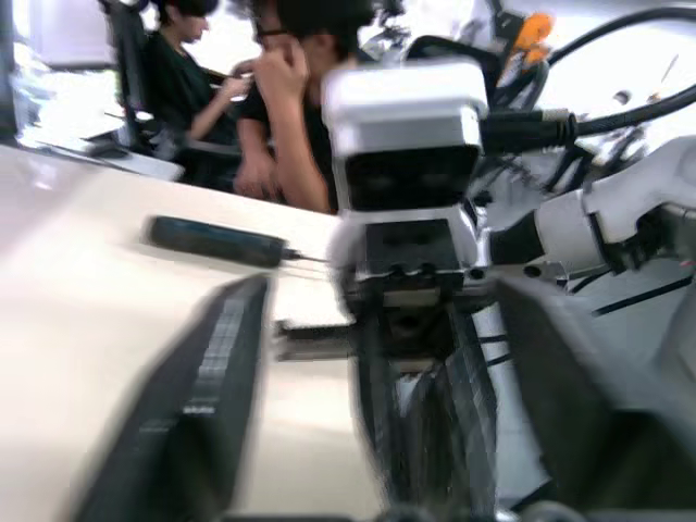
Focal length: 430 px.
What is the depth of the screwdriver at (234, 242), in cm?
51.1
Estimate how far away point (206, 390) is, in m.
0.06
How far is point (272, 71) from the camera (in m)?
0.87
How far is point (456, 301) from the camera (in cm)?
15.3
